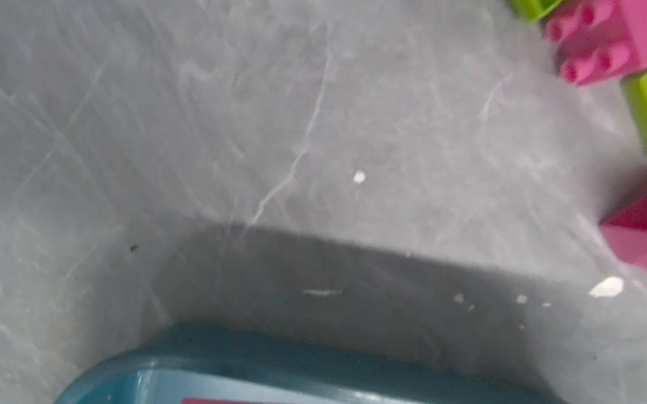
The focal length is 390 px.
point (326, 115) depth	18 centimetres
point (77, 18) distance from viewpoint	17 centimetres
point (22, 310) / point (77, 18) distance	13 centimetres
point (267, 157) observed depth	18 centimetres
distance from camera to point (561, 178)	19 centimetres
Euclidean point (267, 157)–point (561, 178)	13 centimetres
